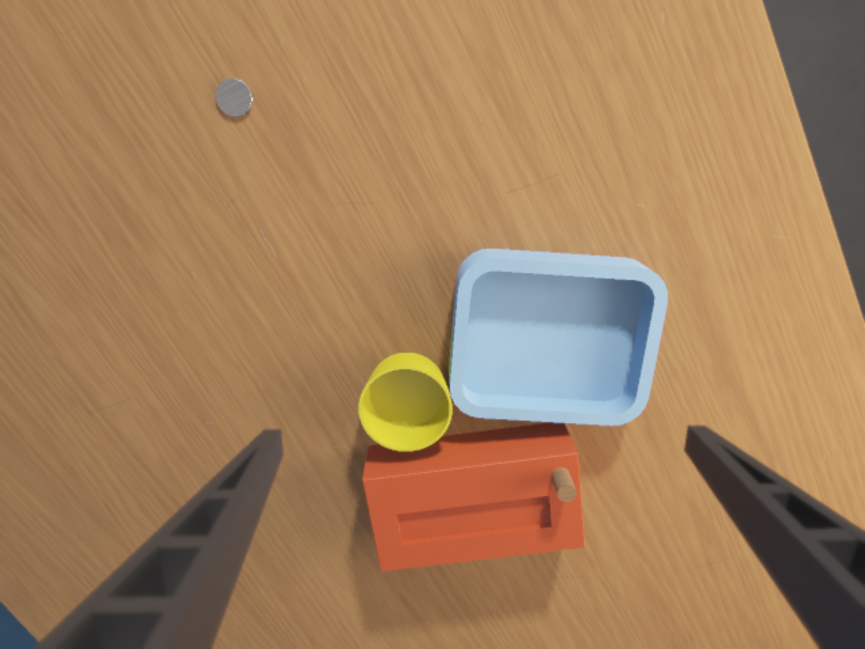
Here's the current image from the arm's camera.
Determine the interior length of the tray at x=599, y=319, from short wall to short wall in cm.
10.4

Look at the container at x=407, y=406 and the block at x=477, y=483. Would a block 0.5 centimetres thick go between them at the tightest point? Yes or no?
yes

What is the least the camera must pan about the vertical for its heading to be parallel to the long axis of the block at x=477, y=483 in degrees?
83

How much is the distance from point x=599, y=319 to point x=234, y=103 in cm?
24.3

